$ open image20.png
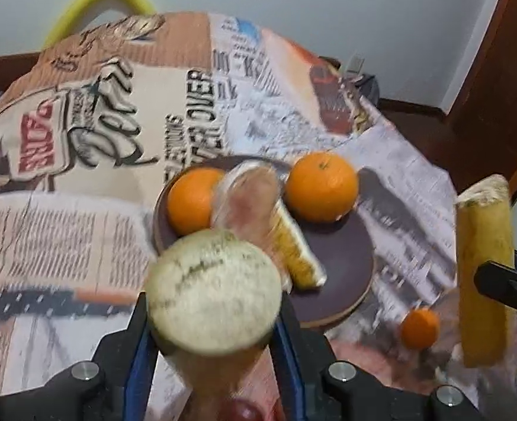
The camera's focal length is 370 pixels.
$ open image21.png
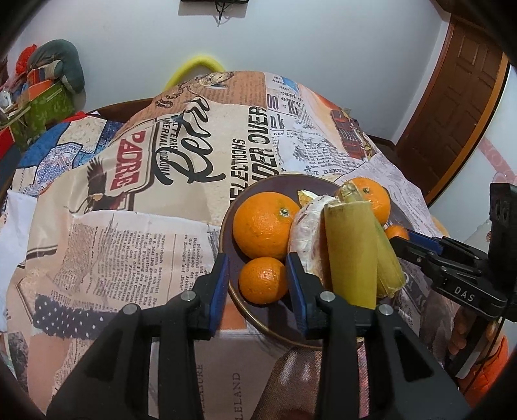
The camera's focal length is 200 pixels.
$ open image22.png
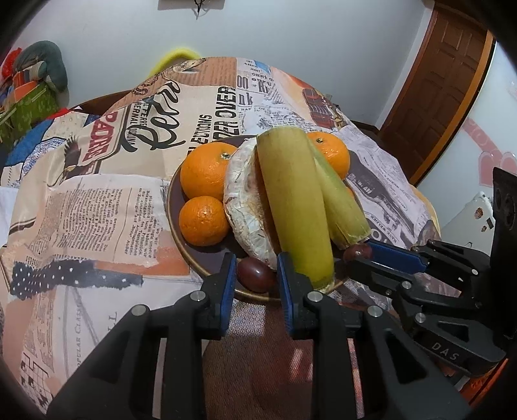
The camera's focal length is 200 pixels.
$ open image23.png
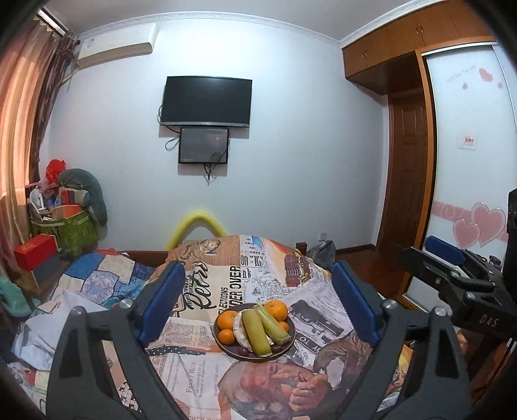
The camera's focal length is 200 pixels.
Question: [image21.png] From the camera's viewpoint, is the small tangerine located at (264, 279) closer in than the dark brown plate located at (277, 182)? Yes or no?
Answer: yes

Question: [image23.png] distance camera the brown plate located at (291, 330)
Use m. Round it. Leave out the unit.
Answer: 0.41

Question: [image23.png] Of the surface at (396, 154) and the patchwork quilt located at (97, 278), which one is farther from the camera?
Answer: surface at (396, 154)

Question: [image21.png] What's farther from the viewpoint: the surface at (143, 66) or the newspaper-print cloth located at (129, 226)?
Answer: surface at (143, 66)

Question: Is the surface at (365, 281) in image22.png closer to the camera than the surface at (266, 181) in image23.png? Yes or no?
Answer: yes

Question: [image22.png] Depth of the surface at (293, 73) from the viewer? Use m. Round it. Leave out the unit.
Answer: 1.27

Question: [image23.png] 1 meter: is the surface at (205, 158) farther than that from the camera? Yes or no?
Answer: yes

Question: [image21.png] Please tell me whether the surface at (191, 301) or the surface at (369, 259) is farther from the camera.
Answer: surface at (369, 259)

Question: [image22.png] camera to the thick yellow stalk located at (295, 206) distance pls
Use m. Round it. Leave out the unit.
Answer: 0.11

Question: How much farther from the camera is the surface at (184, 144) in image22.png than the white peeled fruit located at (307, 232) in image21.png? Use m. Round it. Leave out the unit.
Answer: 0.10

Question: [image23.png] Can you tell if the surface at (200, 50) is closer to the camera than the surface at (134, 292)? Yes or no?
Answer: no

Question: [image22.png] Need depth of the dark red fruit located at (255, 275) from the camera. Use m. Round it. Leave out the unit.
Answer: 0.12

